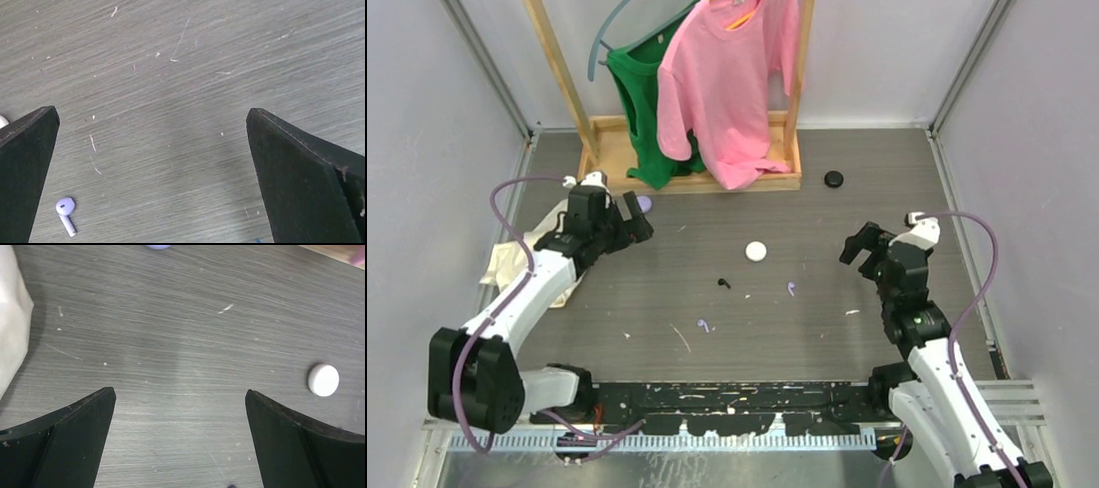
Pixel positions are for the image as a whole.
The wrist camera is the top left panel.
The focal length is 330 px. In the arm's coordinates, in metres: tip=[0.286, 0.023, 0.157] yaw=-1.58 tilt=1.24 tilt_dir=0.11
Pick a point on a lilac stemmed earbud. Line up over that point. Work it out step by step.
Lilac stemmed earbud: at (65, 213)
Going straight down, the gripper lands at: (210, 151)
Offset right in the image ≈ -0.133 m
Offset up in the image ≈ -0.050 m
Image right, in the arm's axes = (cos(yaw), sin(yaw)) = (cos(-1.58), sin(-1.58)) = (-0.009, -1.000)
Image up, in the arm's axes = (-sin(yaw), cos(yaw)) = (1.000, -0.009)
Move = offset right * image right + offset up * image up = -0.133 * (-0.009, -1.000) + (-0.050) * (1.000, -0.009) = (-0.049, 0.133) m
Target = tip + move = (0.286, 0.023) + (-0.049, 0.133) = (0.237, 0.156) m
Length of the move = sqrt((-0.049)^2 + 0.133^2) = 0.142 m
Lined up before moving (within 0.02 m)? 0.142 >= 0.02, so no
